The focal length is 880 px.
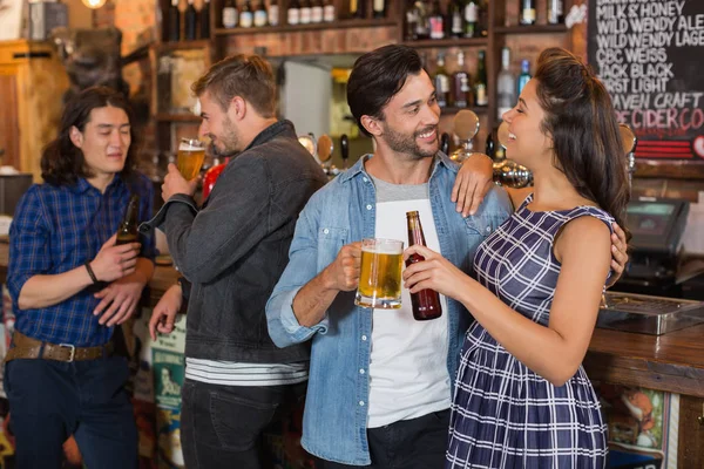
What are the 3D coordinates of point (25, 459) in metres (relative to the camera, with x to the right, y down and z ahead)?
(-1.00, 0.69, 2.70)

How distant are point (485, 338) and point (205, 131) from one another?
1.08 m

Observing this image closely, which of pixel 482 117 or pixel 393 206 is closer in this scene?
pixel 393 206

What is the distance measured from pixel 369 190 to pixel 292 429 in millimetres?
992

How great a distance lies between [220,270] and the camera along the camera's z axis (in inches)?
85.7

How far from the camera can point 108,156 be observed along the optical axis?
9.11 ft

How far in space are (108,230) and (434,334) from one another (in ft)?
4.36

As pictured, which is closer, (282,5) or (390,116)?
(390,116)

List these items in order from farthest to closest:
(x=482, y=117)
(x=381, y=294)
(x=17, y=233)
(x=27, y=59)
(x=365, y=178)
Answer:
(x=27, y=59), (x=482, y=117), (x=17, y=233), (x=365, y=178), (x=381, y=294)

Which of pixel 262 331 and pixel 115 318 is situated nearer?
pixel 262 331

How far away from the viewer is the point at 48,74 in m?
7.11

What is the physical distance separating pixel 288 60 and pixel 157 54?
1102mm

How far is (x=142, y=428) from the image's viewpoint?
325cm

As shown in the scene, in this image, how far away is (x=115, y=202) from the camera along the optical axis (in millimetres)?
2863

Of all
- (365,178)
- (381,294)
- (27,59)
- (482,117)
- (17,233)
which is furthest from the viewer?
(27,59)

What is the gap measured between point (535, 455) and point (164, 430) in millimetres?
1818

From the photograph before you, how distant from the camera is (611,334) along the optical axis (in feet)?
7.34

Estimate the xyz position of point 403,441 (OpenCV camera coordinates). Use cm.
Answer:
(11, 45, 193)

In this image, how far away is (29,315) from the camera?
2750 mm

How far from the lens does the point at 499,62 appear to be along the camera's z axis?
5.44 m

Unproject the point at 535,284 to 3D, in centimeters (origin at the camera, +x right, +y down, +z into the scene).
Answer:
(35, 10, 168)

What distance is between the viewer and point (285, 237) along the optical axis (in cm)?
227

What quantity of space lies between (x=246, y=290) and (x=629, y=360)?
95cm
